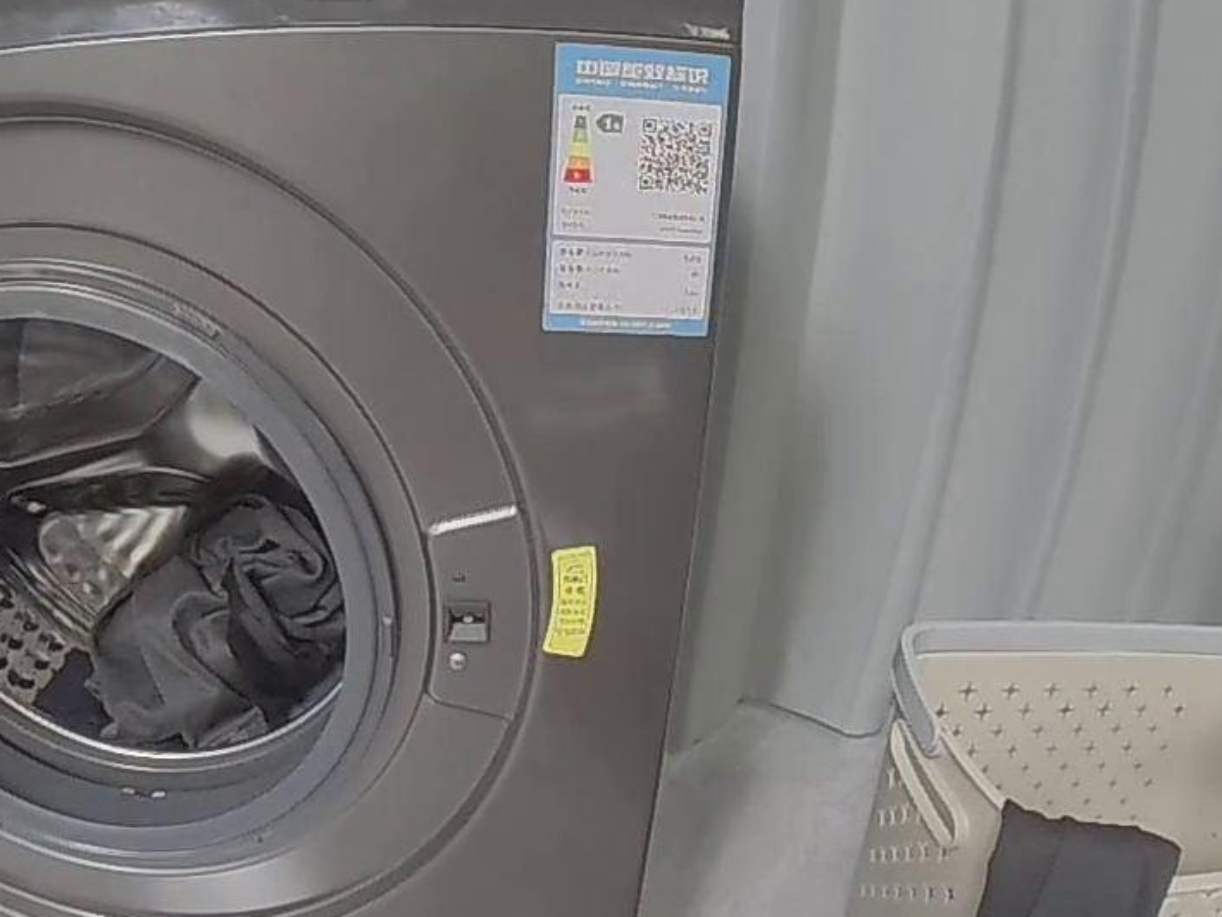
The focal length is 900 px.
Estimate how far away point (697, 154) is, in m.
0.33
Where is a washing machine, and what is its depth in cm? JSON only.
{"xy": [621, 792], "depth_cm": 44.6}
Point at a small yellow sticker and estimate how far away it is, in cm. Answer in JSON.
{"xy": [571, 595], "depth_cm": 39.8}
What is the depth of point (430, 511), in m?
0.39
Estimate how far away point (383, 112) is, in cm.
31.7
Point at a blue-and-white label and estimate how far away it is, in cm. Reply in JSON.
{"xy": [640, 192], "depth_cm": 33.0}
